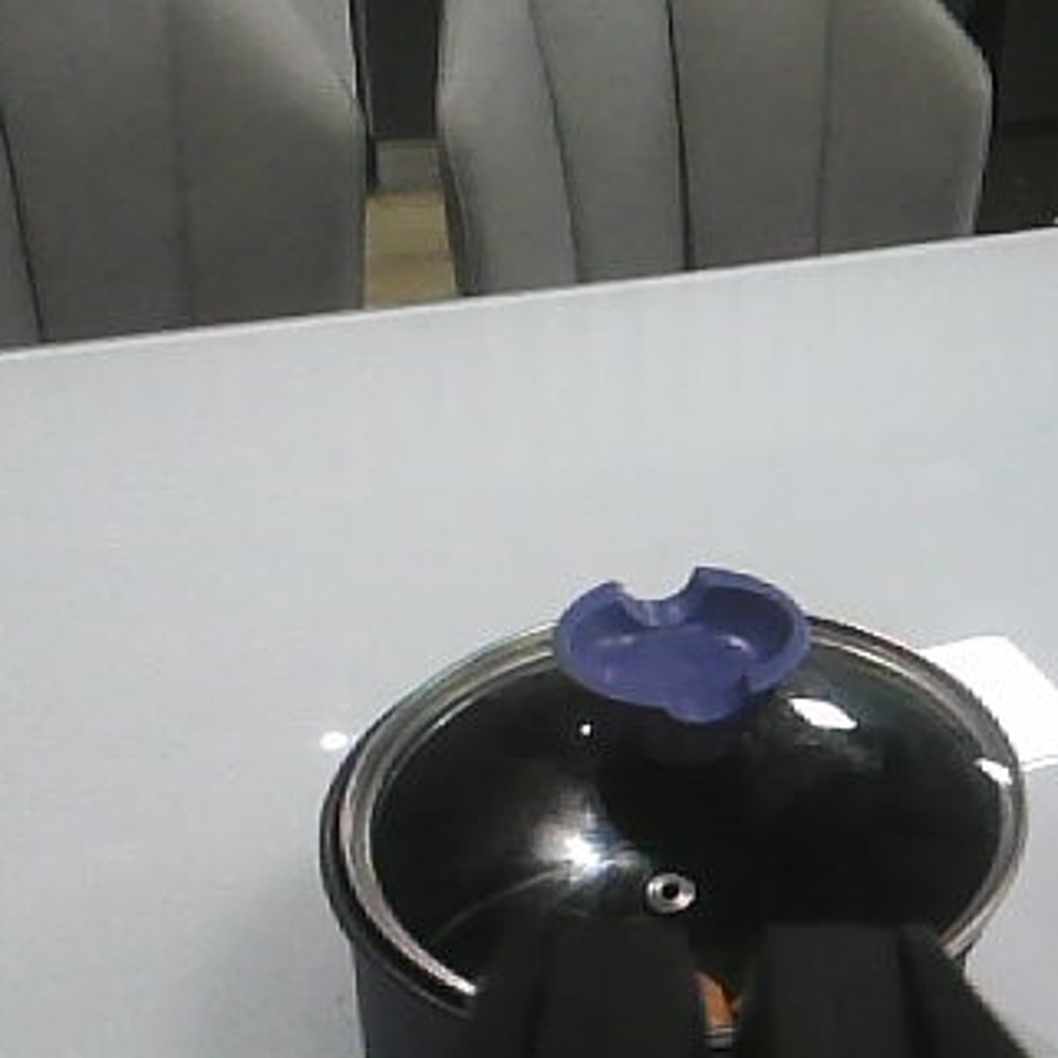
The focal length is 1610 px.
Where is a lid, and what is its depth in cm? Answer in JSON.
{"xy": [888, 749], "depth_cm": 41.0}
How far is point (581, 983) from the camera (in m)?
0.10
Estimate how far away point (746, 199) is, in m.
1.35
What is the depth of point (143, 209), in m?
1.19
